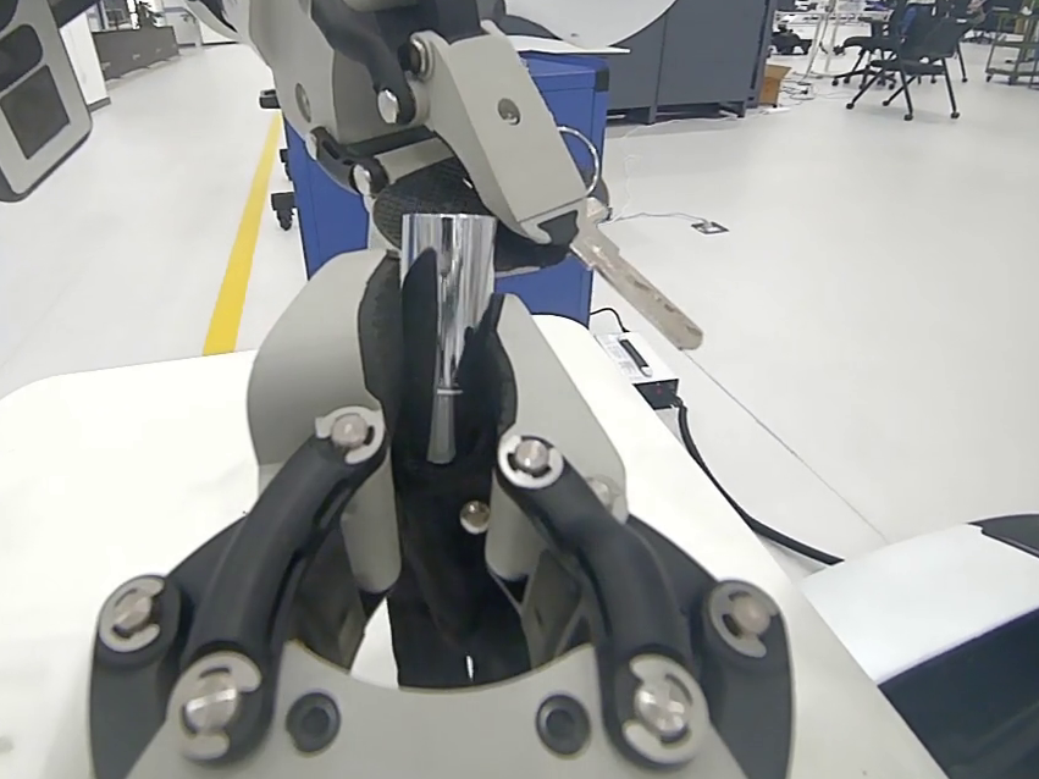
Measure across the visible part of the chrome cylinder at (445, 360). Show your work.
Real size ≈ 4.9 cm
Opposite edges: (443, 463), (449, 214)
Size in the image = √((449 - 443)² + (463 - 214)²) = 249 px
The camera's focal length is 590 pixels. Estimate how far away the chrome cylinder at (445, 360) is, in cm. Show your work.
Depth = focal length × real size / size in the image = 590 × 4.9 / 249 = 11.6 cm
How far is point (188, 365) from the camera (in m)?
0.60
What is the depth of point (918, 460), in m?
1.33
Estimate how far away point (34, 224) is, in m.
3.00
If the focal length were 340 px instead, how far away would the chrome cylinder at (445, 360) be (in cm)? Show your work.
Depth = focal length × real size / size in the image = 340 × 4.9 / 249 = 6.7 cm
